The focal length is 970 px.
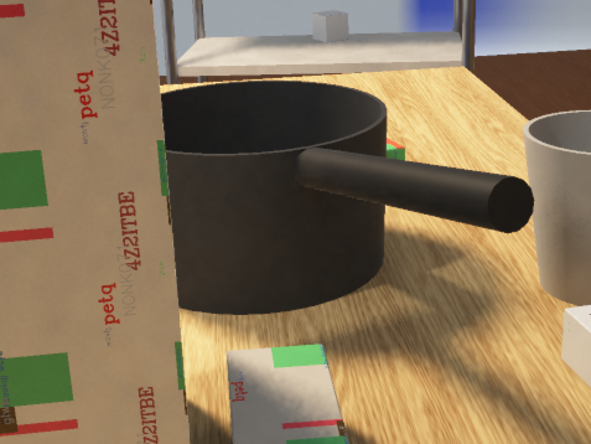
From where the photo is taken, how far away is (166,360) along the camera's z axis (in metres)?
0.244

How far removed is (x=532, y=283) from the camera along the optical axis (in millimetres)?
575

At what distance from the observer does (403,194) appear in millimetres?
422

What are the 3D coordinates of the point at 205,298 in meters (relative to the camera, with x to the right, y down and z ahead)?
(-0.051, 0.043, 0.549)

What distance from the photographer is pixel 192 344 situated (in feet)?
1.704

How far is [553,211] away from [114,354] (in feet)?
1.133

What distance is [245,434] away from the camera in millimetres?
375

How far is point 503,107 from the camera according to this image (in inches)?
36.83

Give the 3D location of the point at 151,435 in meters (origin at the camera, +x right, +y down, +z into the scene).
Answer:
(-0.037, 0.055, 0.251)

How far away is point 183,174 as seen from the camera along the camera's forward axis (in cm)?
52.2

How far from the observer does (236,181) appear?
1.698ft

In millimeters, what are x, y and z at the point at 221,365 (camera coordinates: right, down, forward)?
(-38, 73, 498)

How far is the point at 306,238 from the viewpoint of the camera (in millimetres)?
539
